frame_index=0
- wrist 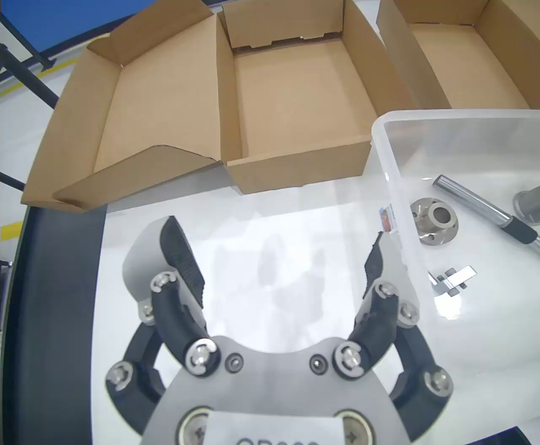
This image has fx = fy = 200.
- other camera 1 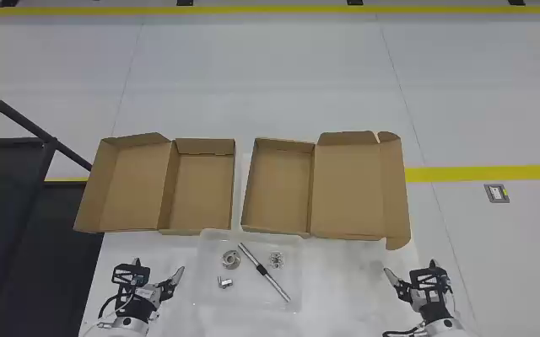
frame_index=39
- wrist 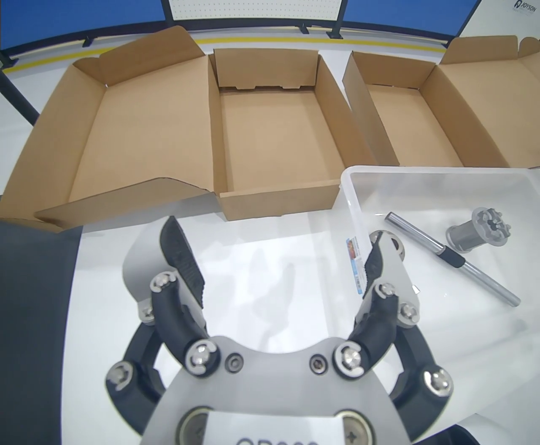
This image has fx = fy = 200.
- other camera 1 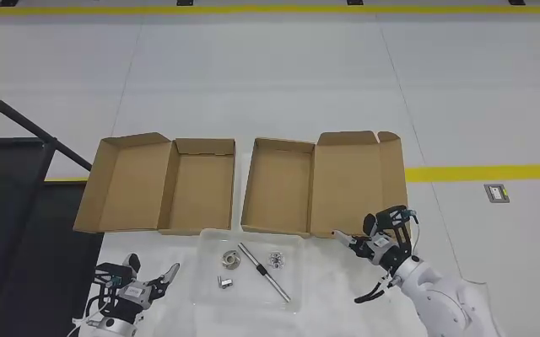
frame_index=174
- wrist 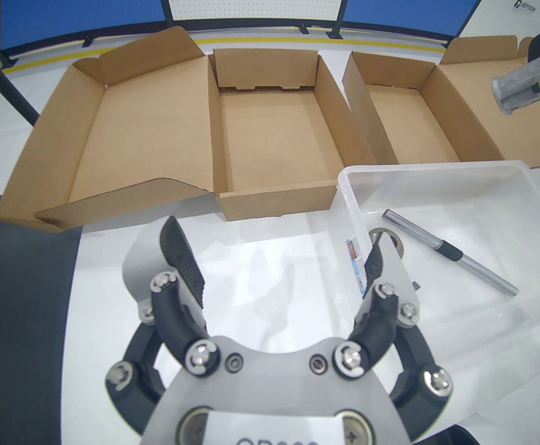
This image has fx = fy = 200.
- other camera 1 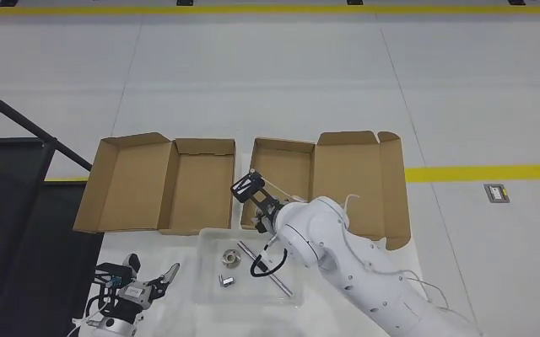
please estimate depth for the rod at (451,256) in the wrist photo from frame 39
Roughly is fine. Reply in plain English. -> The camera sees the rod at (451,256) in the wrist photo from frame 39 at a depth of 27 centimeters.
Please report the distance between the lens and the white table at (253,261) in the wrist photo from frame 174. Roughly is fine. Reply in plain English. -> The scene depth at the white table at (253,261) in the wrist photo from frame 174 is 26 centimeters.
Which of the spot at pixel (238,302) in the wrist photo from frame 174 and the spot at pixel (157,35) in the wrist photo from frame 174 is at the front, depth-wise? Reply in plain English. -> Of the spot at pixel (238,302) in the wrist photo from frame 174 and the spot at pixel (157,35) in the wrist photo from frame 174, the camera is closer to the spot at pixel (238,302) in the wrist photo from frame 174.
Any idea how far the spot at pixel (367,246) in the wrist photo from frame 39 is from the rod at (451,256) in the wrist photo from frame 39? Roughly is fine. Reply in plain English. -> Measured point to point, the spot at pixel (367,246) in the wrist photo from frame 39 and the rod at (451,256) in the wrist photo from frame 39 are 19 centimeters apart.
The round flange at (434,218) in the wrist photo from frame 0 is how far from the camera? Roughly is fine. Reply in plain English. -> The camera sees the round flange at (434,218) in the wrist photo from frame 0 at a depth of 21 centimeters.
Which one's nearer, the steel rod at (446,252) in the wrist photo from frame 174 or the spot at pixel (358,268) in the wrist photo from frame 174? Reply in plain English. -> Between the steel rod at (446,252) in the wrist photo from frame 174 and the spot at pixel (358,268) in the wrist photo from frame 174, the one closer to the camera is the spot at pixel (358,268) in the wrist photo from frame 174.
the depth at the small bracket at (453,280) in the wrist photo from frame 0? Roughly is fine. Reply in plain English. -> The range from the camera to the small bracket at (453,280) in the wrist photo from frame 0 is 19 centimeters.
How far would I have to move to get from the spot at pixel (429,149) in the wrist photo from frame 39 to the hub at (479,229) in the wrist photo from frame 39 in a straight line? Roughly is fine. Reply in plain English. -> The 3D distance between the spot at pixel (429,149) in the wrist photo from frame 39 and the hub at (479,229) in the wrist photo from frame 39 comes to 21 centimeters.
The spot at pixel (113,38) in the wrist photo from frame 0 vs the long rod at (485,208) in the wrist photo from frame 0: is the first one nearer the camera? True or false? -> false
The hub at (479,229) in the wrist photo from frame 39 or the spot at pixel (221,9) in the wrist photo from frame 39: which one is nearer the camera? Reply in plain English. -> The nearer to the camera, of the hub at (479,229) in the wrist photo from frame 39 and the spot at pixel (221,9) in the wrist photo from frame 39, is the hub at (479,229) in the wrist photo from frame 39.
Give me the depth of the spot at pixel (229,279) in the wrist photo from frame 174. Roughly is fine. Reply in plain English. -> The depth of the spot at pixel (229,279) in the wrist photo from frame 174 is 25 centimeters.
